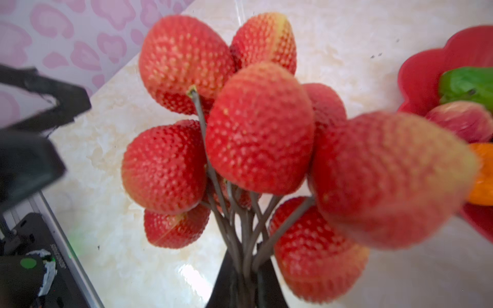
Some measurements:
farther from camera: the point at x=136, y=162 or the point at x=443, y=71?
point at x=443, y=71
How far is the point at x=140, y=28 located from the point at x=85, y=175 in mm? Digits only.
384
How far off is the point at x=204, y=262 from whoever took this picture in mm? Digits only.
209
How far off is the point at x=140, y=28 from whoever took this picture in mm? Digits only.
459
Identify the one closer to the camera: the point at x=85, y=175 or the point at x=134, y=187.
point at x=134, y=187
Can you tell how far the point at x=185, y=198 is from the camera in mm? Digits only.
67
